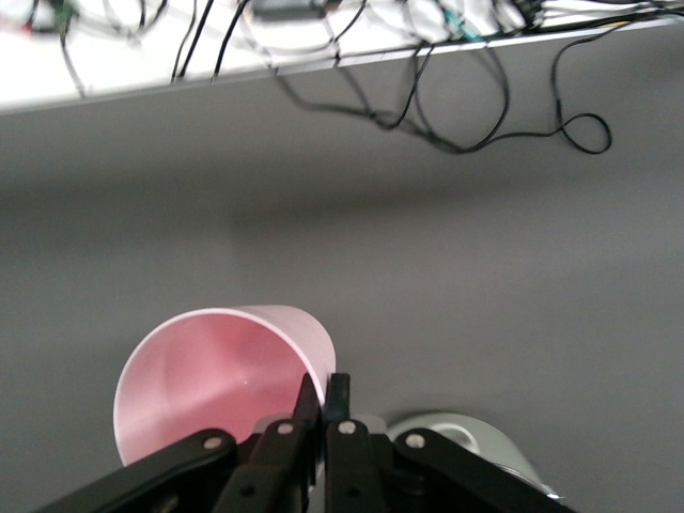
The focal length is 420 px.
The depth at the spot at (374, 165) is 0.54 m.
The depth at the spot at (166, 351) is 0.16 m.
The depth at the cup at (214, 374) is 0.19 m.
The depth at the spot at (555, 415) is 0.57 m.
The depth at the spot at (217, 34) is 0.52 m.
The depth at the spot at (48, 41) is 0.52 m.
The distance between the lens and the spot at (61, 495) is 0.55 m.
The Euclidean distance from the cup at (214, 374) to the spot at (48, 41) measures 0.56 m.
